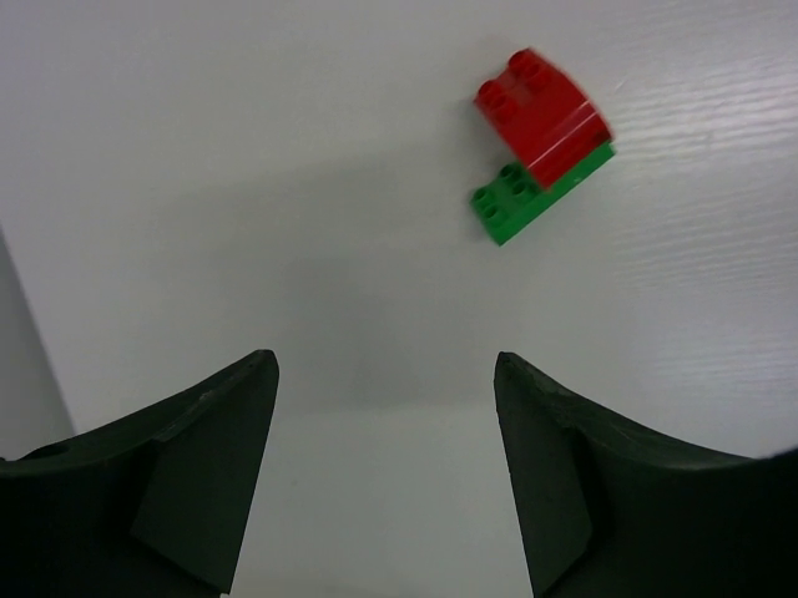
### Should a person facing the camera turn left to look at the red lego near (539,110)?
yes

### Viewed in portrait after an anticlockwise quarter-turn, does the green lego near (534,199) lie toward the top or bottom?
top

